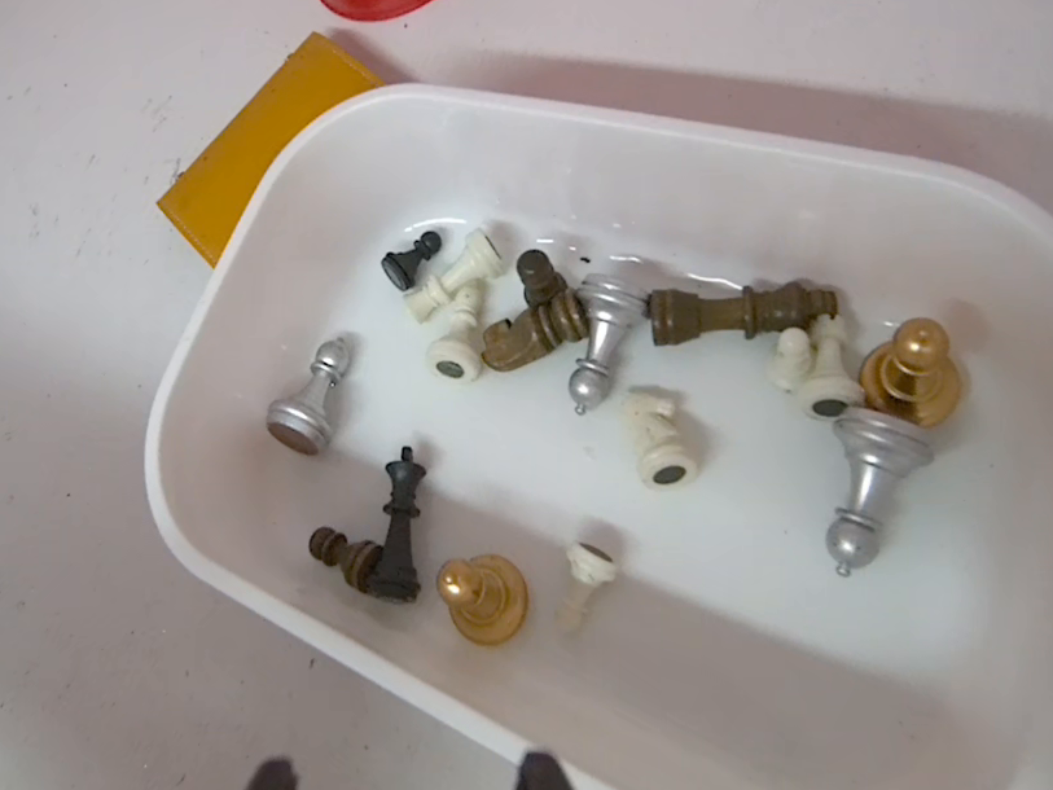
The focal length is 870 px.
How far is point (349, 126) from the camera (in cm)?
31.9
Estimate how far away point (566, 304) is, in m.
0.302
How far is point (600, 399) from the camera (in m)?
0.293
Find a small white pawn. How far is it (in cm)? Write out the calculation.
Location: (483, 260)
Endpoints: (406, 306), (495, 248)
Apparent size = sqrt((495 - 406)^2 + (306 - 248)^2) = 106 px
Physical size: about 4.0 cm
Distance from the camera = focal length * physical size / apparent size = 870 * 4.0 / 106 = 32.8 cm
